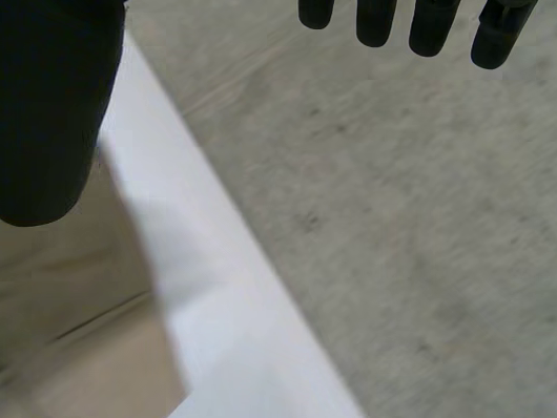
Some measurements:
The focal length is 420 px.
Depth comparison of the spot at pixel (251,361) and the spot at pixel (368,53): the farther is the spot at pixel (368,53).
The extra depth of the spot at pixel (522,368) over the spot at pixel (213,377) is 20.6 centimetres.
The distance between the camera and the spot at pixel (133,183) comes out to 31.6 centimetres.
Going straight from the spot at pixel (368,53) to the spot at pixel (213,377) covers 40.7 centimetres.
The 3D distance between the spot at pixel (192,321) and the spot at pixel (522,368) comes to 40.4 centimetres.
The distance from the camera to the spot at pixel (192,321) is 27.8 centimetres.
